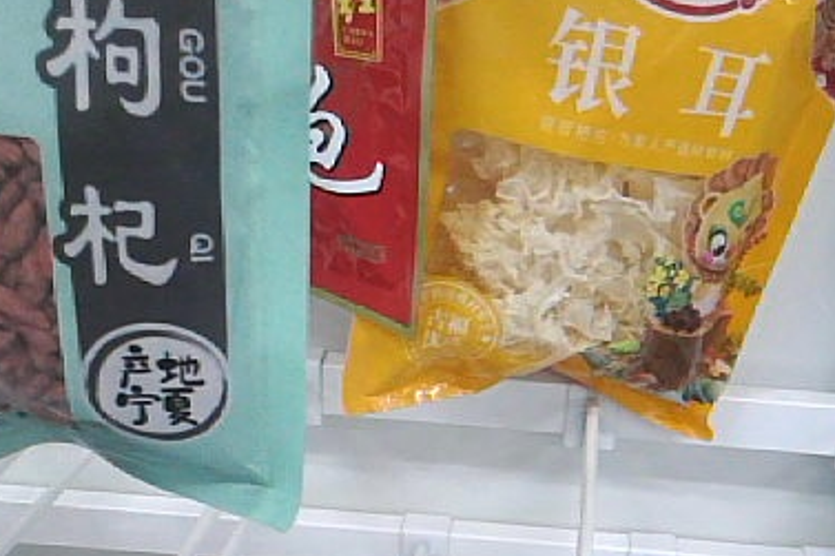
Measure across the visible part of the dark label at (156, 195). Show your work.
True span ≈ 3.1 cm
Endpoints: (62, 199), (220, 193)
Span in pixels = √((220 - 62)² + (199 - 193)²) = 158 px
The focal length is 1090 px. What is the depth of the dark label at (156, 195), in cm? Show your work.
Depth = focal length · true span / span in pixels = 1090 · 3.1 / 158 = 21.4 cm
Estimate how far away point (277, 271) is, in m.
0.24
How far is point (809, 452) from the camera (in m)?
0.55
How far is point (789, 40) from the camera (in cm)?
42.3
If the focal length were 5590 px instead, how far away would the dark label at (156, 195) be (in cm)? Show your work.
Depth = focal length · true span / span in pixels = 5590 · 3.1 / 158 = 109.7 cm
